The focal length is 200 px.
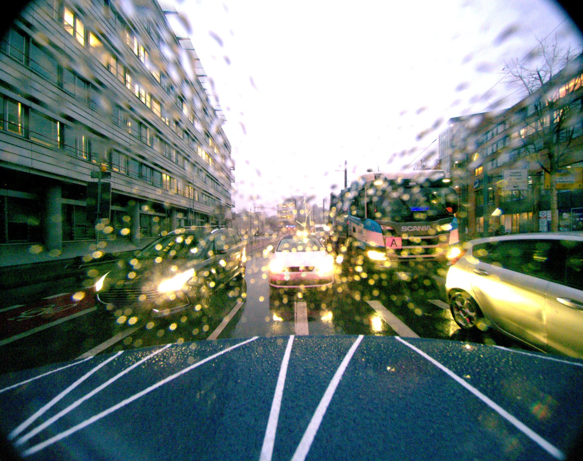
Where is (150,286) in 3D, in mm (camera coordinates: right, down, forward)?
(-2338, 881, 3361)

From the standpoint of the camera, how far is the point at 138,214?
1679 centimetres

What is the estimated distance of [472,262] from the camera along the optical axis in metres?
2.95

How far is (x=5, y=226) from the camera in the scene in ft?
30.3

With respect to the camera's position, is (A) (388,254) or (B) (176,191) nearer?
(A) (388,254)

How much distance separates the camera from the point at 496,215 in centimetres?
4058

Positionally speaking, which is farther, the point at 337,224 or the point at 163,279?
the point at 337,224

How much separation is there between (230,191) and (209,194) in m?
14.8

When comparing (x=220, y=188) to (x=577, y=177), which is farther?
(x=220, y=188)

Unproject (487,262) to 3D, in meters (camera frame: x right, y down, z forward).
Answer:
(2.63, 0.40, 2.76)

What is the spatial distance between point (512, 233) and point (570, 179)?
19.2 metres

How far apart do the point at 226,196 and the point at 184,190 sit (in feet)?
65.2

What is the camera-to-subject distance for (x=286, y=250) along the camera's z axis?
8.25 meters

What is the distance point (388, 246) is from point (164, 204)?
2114 cm

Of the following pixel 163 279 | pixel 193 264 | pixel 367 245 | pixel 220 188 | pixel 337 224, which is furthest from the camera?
pixel 220 188

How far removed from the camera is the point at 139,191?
1617 cm

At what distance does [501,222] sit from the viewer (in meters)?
39.8

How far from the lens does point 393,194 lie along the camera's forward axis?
6.72 metres

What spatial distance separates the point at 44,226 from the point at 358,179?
1540cm

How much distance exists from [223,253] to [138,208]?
15.7 metres

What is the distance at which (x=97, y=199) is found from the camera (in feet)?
34.2

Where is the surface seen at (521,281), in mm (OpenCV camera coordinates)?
(3020, 640, 2708)

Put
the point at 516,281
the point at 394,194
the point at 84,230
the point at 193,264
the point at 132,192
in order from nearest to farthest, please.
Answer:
1. the point at 516,281
2. the point at 193,264
3. the point at 394,194
4. the point at 84,230
5. the point at 132,192
